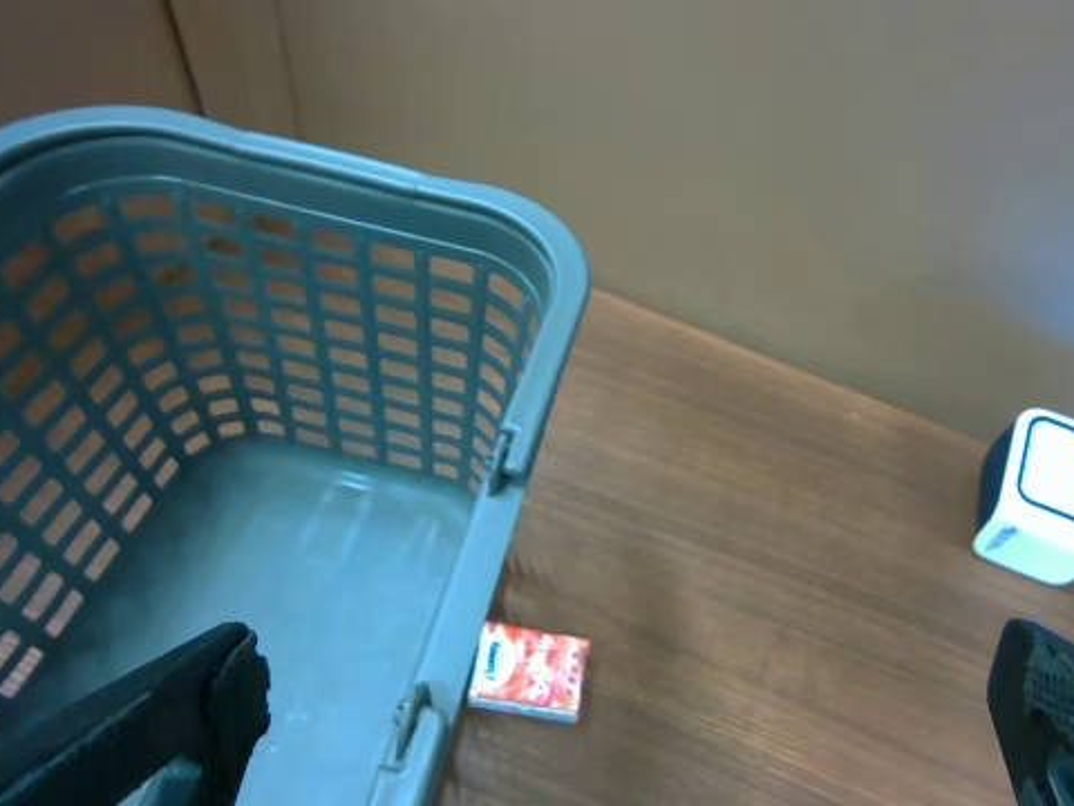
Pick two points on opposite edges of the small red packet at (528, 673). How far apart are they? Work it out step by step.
Real size ≈ 5.0 cm
Edge pixels: (522, 712), (535, 633)
Apparent size = √((535 − 522)² + (712 − 633)²) = 80 px
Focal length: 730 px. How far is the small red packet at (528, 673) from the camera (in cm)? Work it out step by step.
Depth = focal length × real size / apparent size = 730 × 5.0 / 80 = 45.6 cm
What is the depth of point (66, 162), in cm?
37.0
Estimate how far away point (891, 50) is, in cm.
52.8
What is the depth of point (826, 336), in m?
0.720
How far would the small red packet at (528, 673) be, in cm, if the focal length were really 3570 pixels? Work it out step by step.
Depth = focal length × real size / apparent size = 3570 × 5.0 / 80 = 223.1 cm
